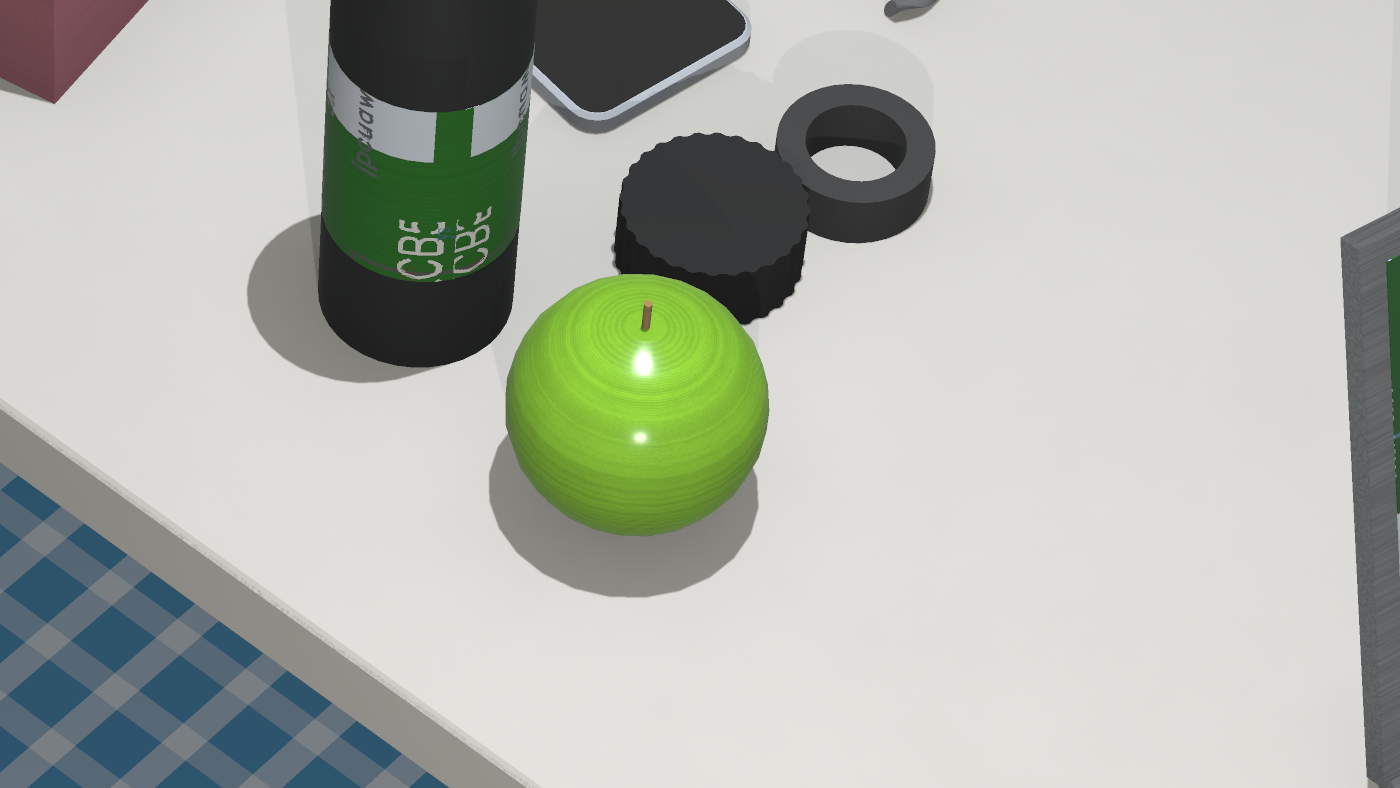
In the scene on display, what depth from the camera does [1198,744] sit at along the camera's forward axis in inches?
66.32

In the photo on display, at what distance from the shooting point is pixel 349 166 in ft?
5.565

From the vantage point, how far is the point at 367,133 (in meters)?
1.679

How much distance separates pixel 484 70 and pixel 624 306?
0.082m

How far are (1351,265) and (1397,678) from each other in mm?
144

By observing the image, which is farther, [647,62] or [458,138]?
[647,62]

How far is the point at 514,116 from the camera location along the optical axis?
1686mm

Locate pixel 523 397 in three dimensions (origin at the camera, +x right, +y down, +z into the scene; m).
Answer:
(-0.051, 0.001, 1.682)

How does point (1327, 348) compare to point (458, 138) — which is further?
point (1327, 348)

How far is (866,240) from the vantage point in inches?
70.79

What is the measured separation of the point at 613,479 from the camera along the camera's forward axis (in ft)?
5.484

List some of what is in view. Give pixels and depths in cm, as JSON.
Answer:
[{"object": "cap", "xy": [715, 221], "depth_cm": 176.7}]

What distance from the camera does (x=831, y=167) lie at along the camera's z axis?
181.8cm

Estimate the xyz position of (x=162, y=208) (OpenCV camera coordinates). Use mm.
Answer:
(-166, -57, 1785)

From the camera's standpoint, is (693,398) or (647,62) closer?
(693,398)

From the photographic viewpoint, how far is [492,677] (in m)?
1.680

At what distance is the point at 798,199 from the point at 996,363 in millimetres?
79

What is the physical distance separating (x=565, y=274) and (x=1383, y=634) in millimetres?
296
